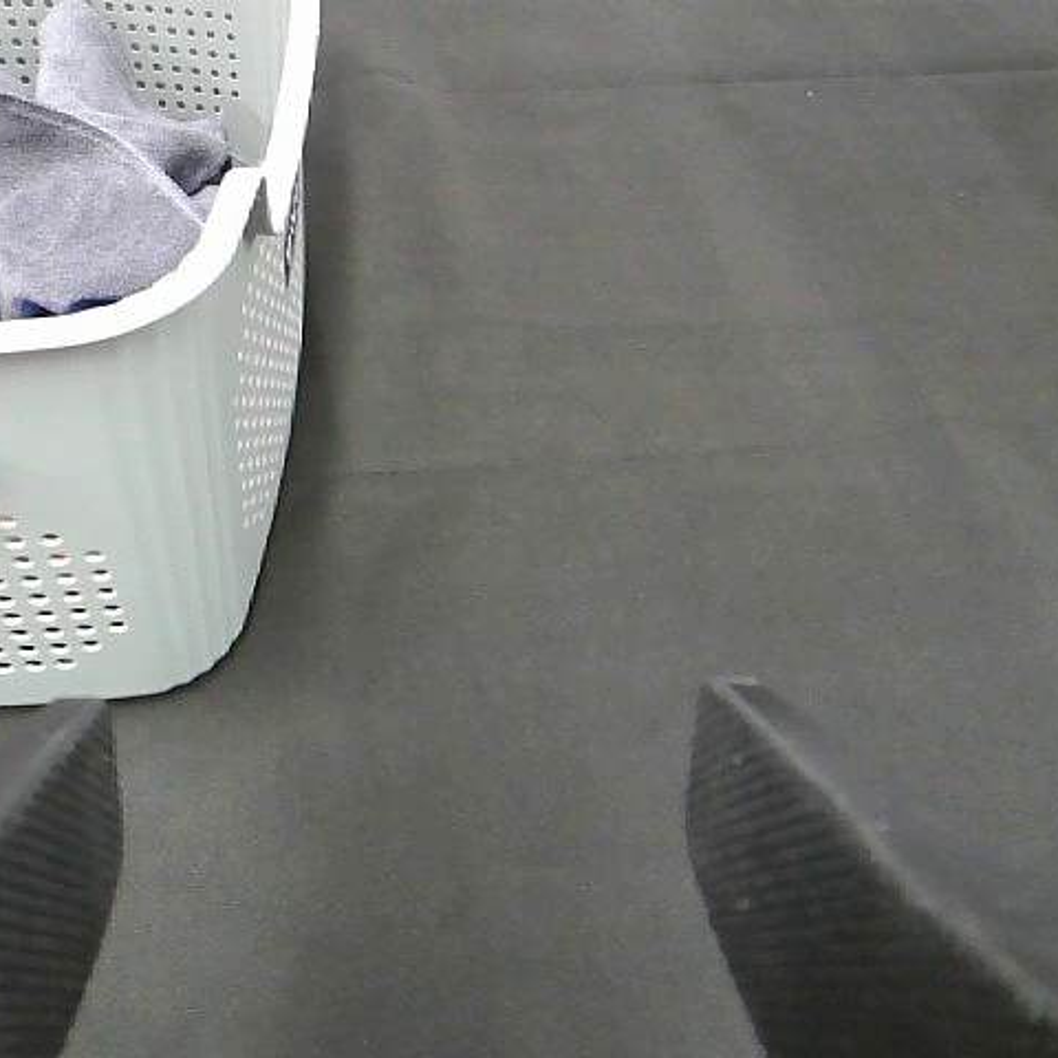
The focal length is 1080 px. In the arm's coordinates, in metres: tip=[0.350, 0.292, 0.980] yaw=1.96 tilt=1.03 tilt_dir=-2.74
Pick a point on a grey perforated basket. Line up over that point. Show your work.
Grey perforated basket: at (135, 474)
Where the gripper would land: below the image
Gap right in the image ≈ -0.071 m
Gap up in the image ≈ 0.137 m
Image right, in the arm's axes = (cos(yaw), sin(yaw)) = (cos(1.96), sin(1.96)) = (-0.379, 0.925)
Image up, in the arm's axes = (-sin(yaw), cos(yaw)) = (-0.925, -0.379)
Move = gap right × image right + gap up × image up = -0.071 × (-0.379, 0.925) + 0.137 × (-0.925, -0.379) = (-0.100, -0.118) m
New position = tip + move = (0.350, 0.292) + (-0.100, -0.118) = (0.250, 0.174) m
Length of the move = √((-0.100)² + (-0.118)²) = 0.155 m
Already lined up (within 0.02 m)? 0.155 ≥ 0.02, so no
